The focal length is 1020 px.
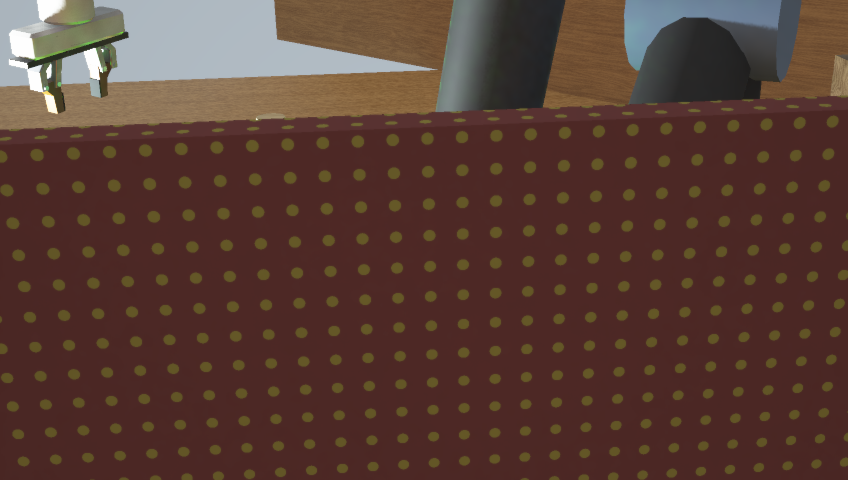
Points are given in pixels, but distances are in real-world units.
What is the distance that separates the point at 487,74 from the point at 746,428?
39.8 centimetres

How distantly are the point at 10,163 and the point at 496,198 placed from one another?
0.170 metres

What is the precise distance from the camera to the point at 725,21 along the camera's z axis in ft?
2.146

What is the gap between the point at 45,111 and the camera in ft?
15.746

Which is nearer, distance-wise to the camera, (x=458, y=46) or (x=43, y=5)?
(x=458, y=46)

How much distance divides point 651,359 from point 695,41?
0.319m

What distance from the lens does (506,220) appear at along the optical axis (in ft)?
1.230

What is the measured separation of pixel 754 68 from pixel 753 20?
3.6 cm

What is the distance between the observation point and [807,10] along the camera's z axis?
3.965 meters

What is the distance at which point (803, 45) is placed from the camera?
13.172 feet

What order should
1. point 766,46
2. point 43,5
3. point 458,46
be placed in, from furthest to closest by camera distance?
1. point 43,5
2. point 458,46
3. point 766,46

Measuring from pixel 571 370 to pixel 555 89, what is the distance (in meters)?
4.638

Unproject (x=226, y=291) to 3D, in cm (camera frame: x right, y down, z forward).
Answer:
(-7.3, 1.9, 37.7)

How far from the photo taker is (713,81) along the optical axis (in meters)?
0.647

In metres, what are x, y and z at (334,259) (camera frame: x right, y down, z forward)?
(-0.033, 0.007, 0.375)

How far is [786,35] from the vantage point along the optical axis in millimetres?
677

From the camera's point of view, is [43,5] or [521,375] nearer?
[521,375]

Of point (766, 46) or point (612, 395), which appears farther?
point (766, 46)

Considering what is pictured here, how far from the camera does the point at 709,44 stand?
0.653 metres

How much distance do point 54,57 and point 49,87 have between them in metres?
0.029

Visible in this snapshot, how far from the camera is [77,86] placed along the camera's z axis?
5.268 m

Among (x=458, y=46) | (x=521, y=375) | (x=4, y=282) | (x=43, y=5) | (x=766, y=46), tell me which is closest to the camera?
(x=4, y=282)

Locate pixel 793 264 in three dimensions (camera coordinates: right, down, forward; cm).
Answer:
(14.1, 0.9, 39.1)
